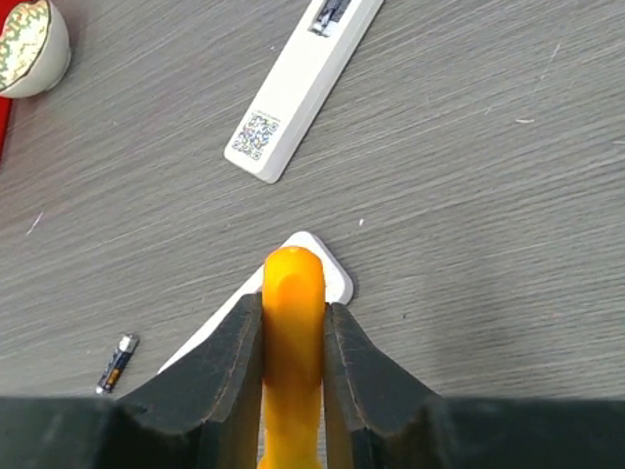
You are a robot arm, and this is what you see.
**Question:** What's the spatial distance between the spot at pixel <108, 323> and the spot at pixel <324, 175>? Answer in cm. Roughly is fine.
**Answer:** Around 19 cm.

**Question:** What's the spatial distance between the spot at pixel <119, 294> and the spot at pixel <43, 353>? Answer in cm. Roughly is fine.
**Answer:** Around 9 cm.

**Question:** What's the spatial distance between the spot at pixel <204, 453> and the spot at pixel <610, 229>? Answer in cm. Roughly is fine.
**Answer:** Around 23 cm.

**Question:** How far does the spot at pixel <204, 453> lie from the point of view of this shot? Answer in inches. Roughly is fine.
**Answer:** Roughly 2 in from the viewpoint.

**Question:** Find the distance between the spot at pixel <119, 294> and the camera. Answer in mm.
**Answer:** The depth is 373 mm.

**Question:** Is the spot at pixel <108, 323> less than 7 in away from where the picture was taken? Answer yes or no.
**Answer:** no

